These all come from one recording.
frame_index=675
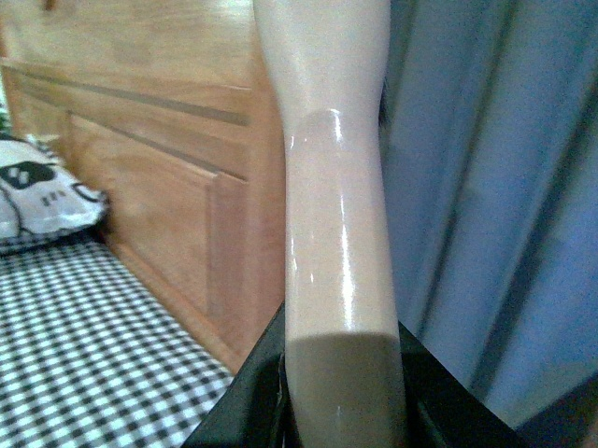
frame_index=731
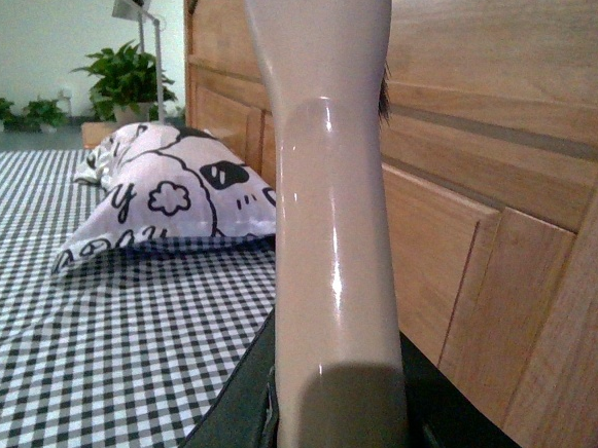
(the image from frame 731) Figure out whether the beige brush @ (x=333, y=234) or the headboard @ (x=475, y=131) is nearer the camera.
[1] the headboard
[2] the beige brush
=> 2
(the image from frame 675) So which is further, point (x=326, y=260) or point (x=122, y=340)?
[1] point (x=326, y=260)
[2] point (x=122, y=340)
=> 2
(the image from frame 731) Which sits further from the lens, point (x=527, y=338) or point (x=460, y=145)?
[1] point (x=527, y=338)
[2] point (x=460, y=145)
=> 2
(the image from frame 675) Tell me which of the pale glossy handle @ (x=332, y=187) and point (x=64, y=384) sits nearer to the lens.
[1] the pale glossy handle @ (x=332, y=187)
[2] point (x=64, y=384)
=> 1
